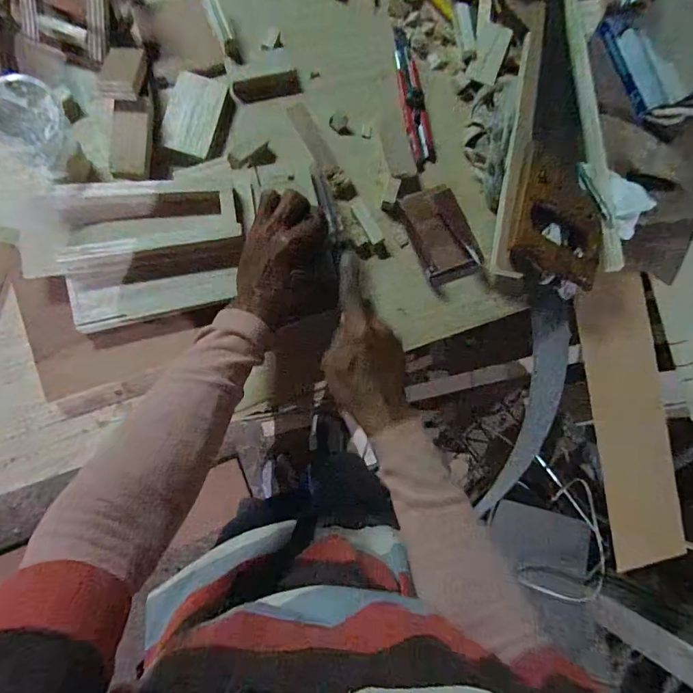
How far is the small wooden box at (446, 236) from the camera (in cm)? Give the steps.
Edges: (421, 190), (458, 278)
Real size across the view ≈ 11.3 cm
Size in pixels = sqrt((458 - 421)^2 + (278 - 190)^2) = 95 px
Focal length ≈ 420 px
Depth = focal length * real size / size in pixels = 420 * 11.3 / 95 = 50.0 cm
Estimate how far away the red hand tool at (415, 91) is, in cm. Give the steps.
Edges: (393, 27), (424, 169)
Real size across the view ≈ 18.0 cm
Size in pixels = sqrt((424 - 393)^2 + (169 - 27)^2) = 145 px
Depth = focal length * real size / size in pixels = 420 * 18.0 / 145 = 52.1 cm
